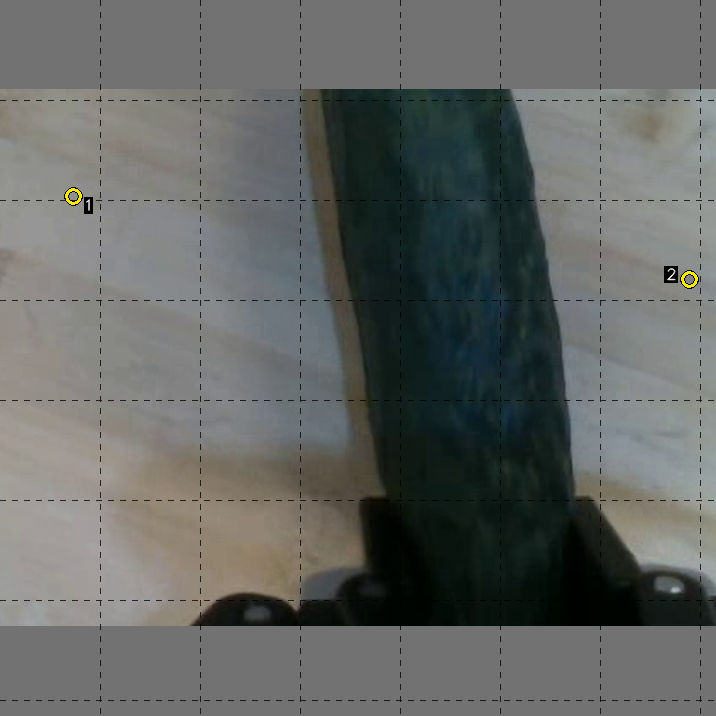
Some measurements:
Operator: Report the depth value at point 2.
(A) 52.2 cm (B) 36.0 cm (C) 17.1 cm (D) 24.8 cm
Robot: (D)
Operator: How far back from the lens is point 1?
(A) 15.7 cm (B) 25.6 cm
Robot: (B)
